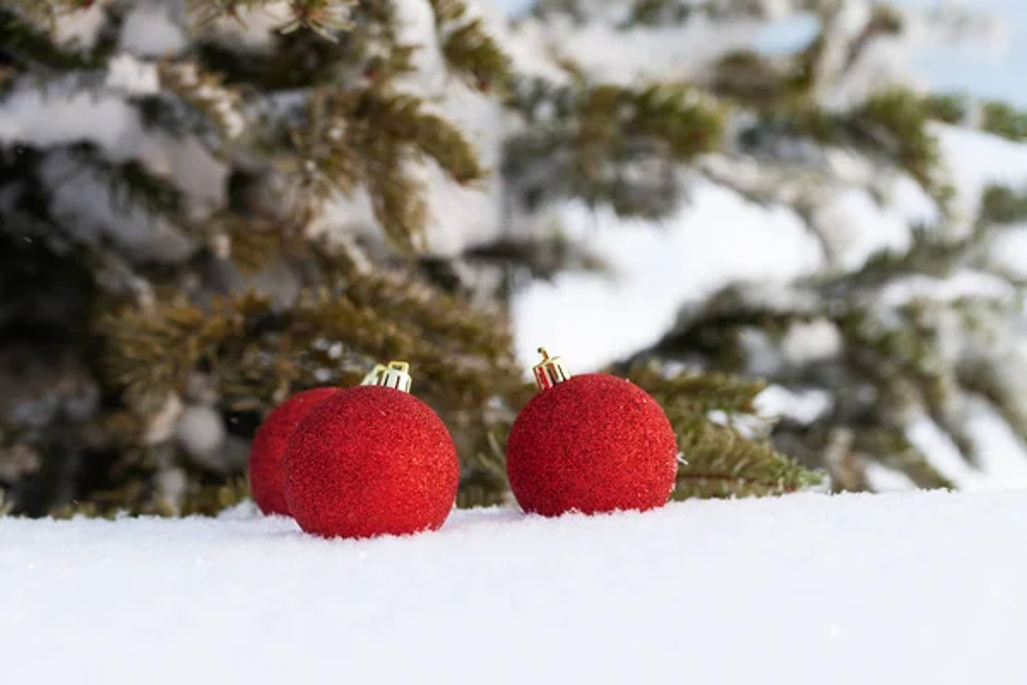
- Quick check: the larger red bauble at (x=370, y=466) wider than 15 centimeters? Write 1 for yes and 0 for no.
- 0
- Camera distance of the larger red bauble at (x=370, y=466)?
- 543 millimeters.
